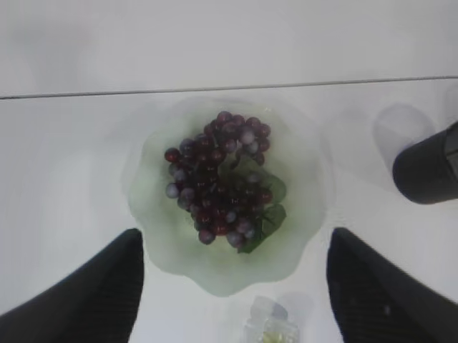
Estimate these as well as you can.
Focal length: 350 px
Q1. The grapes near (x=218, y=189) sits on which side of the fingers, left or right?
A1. left

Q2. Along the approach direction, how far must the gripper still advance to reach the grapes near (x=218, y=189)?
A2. 9.9 inches

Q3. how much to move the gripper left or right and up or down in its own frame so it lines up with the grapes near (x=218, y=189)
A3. 0.6 inches left; 3.9 inches down

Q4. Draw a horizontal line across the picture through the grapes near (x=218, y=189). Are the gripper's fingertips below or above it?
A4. below

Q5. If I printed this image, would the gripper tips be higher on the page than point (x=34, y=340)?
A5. yes

